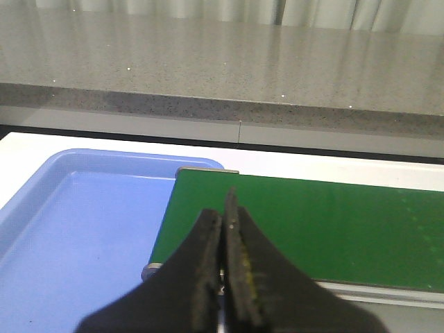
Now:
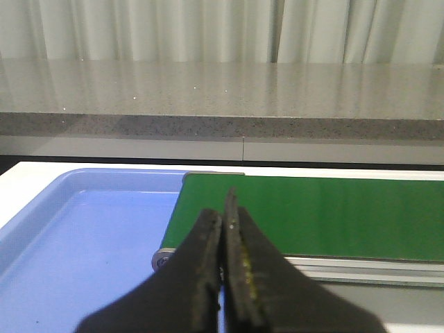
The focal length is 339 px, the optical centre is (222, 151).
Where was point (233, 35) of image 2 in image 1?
out of view
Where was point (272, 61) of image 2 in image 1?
[277, 23]
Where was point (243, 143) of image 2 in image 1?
[240, 127]
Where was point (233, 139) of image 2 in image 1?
[230, 122]
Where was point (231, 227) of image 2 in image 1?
on the gripper
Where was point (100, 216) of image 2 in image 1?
[93, 203]
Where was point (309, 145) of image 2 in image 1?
[307, 132]
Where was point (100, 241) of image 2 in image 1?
[92, 233]
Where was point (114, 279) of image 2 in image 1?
[106, 276]
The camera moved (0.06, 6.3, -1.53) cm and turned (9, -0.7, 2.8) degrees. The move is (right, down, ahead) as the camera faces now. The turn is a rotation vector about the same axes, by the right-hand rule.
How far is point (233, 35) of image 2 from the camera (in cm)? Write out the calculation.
Same point in image 1: out of view, so can't triangulate
Estimated depth ≈ 105.5 cm
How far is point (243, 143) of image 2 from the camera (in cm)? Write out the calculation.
Same point in image 1: (240, 127)
Lens distortion: small
Without the rotation = (240, 127) rotated by (-9, 0.7, -2.8) degrees = (244, 179)
Disparity in y = 179 - 143 = 36 px
Pixels from centre = 179 - 151 = 28 px
Depth = (focal length · move down - pixels from centre · move ahead) / disparity = (339 · 6.3 - 28 · (-1.53)) / 36 = (2135.7 - (-42.84)) / 36 = 2178.54 / 36 = 60.5 cm
